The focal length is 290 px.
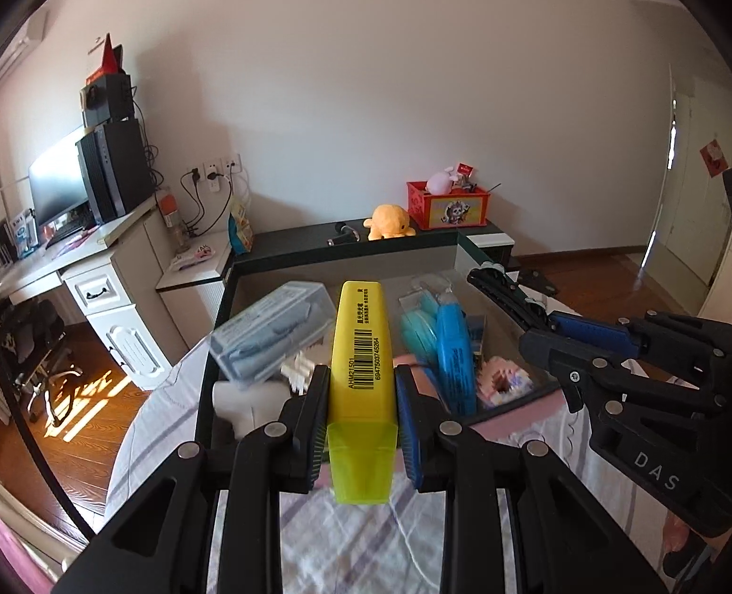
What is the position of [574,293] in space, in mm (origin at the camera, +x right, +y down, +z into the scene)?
(1289, -26, 1461)

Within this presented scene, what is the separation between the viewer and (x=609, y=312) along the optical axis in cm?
131.7

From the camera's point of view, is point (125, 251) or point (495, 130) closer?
point (125, 251)

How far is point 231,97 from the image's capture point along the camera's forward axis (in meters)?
0.887

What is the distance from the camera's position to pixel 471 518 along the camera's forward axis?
0.045m

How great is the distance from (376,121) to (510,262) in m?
0.858

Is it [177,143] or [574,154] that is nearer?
[177,143]

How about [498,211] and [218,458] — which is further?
[498,211]

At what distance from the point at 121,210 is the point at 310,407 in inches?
45.11

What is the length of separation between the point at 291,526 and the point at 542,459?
170mm

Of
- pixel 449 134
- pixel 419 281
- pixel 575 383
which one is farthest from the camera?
pixel 449 134

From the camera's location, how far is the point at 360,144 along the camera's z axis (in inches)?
44.59

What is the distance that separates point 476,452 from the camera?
6.7cm

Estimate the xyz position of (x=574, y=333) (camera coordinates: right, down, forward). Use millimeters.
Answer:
(110, 19, 124)

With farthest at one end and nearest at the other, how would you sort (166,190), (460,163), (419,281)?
1. (460,163)
2. (166,190)
3. (419,281)

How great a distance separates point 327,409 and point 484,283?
3.92 inches

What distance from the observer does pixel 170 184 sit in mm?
1009

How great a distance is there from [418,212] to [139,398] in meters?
1.530

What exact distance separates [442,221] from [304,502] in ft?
3.891

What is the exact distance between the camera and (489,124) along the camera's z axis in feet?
3.794

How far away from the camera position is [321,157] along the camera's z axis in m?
1.133

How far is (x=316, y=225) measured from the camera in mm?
1279

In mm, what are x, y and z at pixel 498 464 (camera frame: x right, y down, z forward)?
(37, 47, 65)
